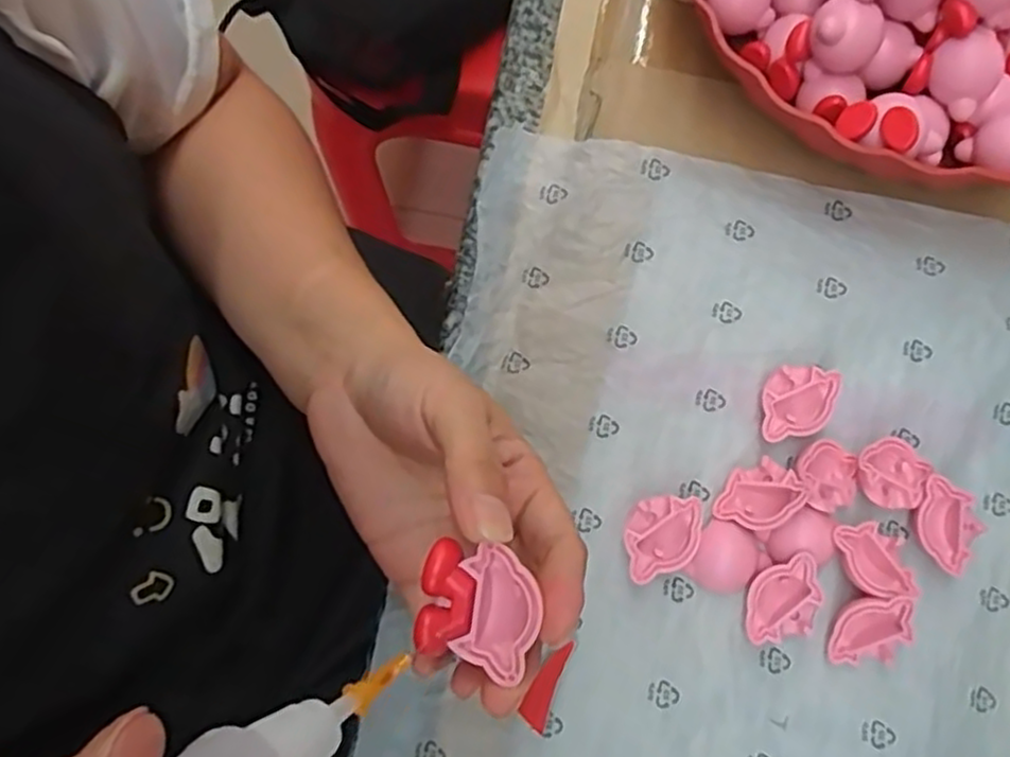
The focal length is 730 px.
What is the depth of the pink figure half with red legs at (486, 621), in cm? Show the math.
Endpoints: (498, 543), (498, 685)
True size ≈ 3.9 cm
Apparent size = 685 − 543 = 142 px
Depth = focal length × true size ÷ apparent size = 730 × 3.9 ÷ 142 = 20.0 cm
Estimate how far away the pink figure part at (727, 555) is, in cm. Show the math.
Endpoints: (739, 525), (707, 590)
True size ≈ 2.8 cm
Apparent size = √((739 − 707)² + (590 − 525)²) = 72 px
Depth = focal length × true size ÷ apparent size = 730 × 2.8 ÷ 72 = 28.4 cm
